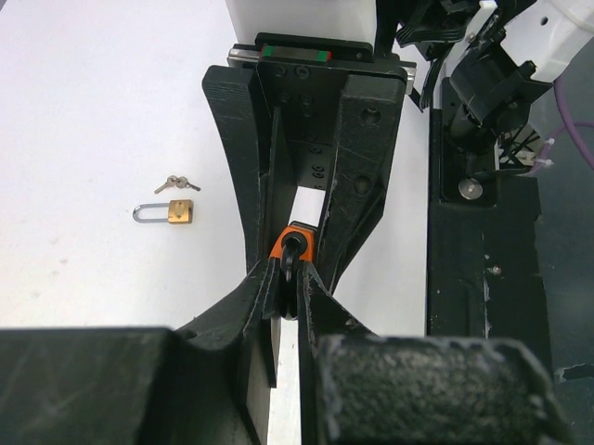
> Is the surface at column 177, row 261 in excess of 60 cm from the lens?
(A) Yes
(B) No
(B)
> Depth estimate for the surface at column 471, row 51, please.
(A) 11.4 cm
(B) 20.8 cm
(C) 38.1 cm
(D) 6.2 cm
(C)
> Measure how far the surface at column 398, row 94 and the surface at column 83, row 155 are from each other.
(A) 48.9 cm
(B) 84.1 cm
(A)
